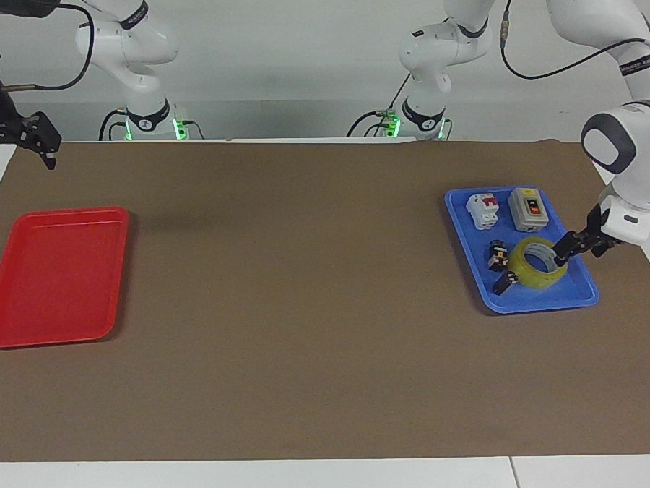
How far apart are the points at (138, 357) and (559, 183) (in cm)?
112.5
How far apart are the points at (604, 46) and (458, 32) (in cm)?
38.3
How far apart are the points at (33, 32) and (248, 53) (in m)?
0.771
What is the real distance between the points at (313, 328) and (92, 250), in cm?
53.8
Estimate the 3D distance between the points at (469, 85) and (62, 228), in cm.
163.8
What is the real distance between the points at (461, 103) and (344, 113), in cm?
51.5
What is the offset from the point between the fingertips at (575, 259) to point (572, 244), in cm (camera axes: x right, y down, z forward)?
-6.4, -3.4, -8.9
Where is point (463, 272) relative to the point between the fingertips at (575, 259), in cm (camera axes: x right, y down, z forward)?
-20.9, 3.6, 7.1
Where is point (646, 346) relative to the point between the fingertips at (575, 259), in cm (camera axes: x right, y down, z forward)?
13.9, 18.1, -1.2
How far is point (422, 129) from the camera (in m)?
1.320
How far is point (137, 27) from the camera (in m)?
1.050
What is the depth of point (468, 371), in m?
0.878
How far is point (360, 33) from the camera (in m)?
1.663
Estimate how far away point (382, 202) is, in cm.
113.1
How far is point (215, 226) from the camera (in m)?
1.074
